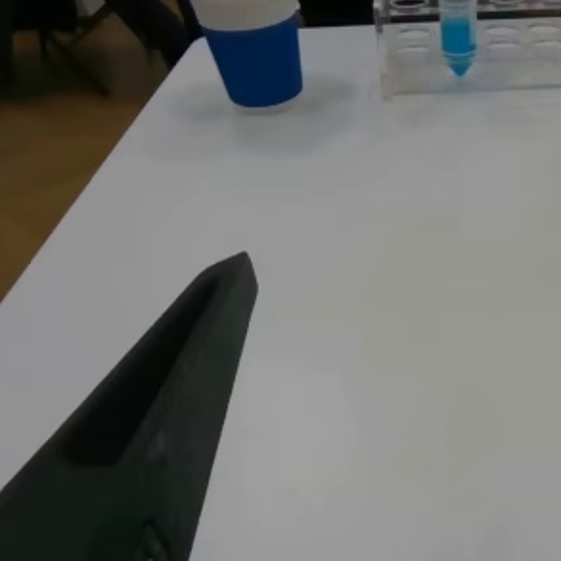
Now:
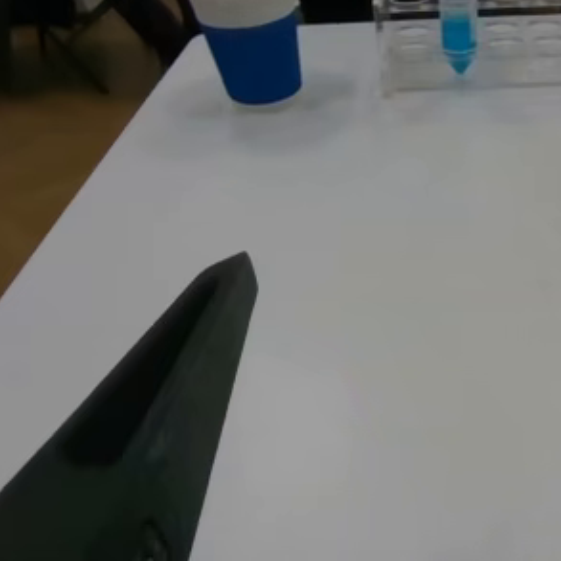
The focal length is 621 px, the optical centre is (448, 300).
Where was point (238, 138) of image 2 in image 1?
[239, 141]
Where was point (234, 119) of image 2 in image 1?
[235, 121]
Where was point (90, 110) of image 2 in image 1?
[92, 113]
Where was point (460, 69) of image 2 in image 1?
[460, 72]
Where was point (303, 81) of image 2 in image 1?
[304, 84]
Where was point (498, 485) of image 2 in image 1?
[498, 485]
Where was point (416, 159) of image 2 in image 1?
[416, 162]
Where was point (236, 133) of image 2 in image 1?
[237, 135]
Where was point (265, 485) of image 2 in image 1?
[265, 485]
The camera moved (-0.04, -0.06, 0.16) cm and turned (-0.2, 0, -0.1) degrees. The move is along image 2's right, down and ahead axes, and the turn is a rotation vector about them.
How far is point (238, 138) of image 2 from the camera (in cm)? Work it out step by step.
In image 1: (239, 141)
Lens distortion: small
Corrected for the turn = (239, 141) rotated by (0.2, 0, 0.1) degrees = (239, 138)
Shift in x = 239 − 238 = 1 px, too small to triangulate
Depth by eye ≈ 44.7 cm
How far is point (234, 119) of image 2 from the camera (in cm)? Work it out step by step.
In image 1: (235, 121)
Lens distortion: small
Corrected for the turn = (235, 121) rotated by (0.2, 0, 0.1) degrees = (235, 118)
Shift in x = 235 − 234 = 1 px, too small to triangulate
Depth by eye ≈ 46.7 cm
